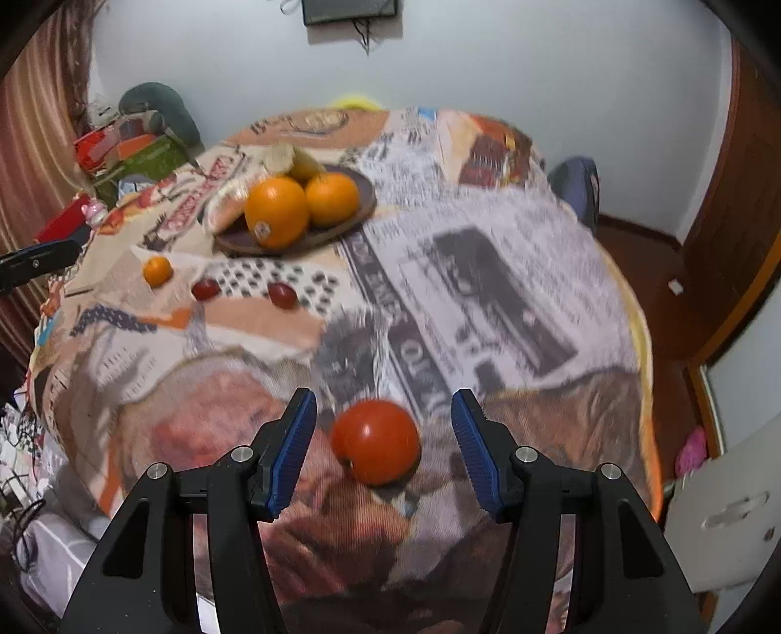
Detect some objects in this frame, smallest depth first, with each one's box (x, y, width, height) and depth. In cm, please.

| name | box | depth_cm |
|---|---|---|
| red tomato | [330, 399, 91, 87] | 14.1 |
| orange fruit | [244, 177, 65, 72] | 22.8 |
| dark red date | [267, 282, 31, 28] | 23.1 |
| dark red date | [191, 277, 30, 24] | 23.3 |
| orange fruit | [142, 256, 31, 32] | 24.7 |
| orange fruit | [306, 172, 54, 56] | 26.8 |
| brown plate | [214, 165, 162, 91] | 28.0 |
| dark blue backpack | [548, 157, 51, 73] | 101.7 |

